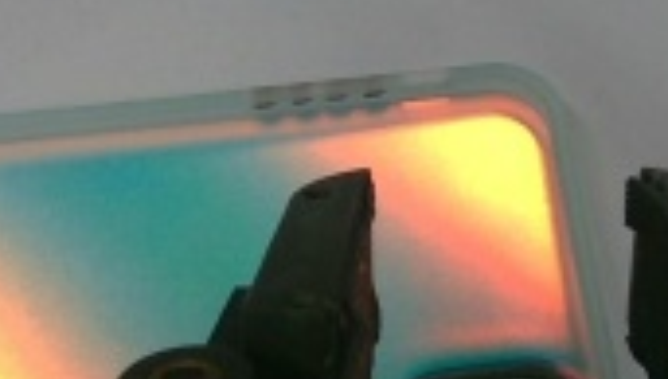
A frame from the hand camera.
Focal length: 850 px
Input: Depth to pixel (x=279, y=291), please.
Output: About 7.7 centimeters.
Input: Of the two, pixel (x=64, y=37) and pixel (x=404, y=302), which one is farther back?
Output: Pixel (x=64, y=37).
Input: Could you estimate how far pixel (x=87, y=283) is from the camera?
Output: About 15.0 centimeters.
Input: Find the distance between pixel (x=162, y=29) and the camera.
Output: About 16.7 centimeters.
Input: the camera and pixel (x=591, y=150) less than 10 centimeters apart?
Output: No.
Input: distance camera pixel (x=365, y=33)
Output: About 16.3 centimeters.
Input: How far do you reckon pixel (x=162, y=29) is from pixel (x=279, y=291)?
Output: About 10.1 centimeters.
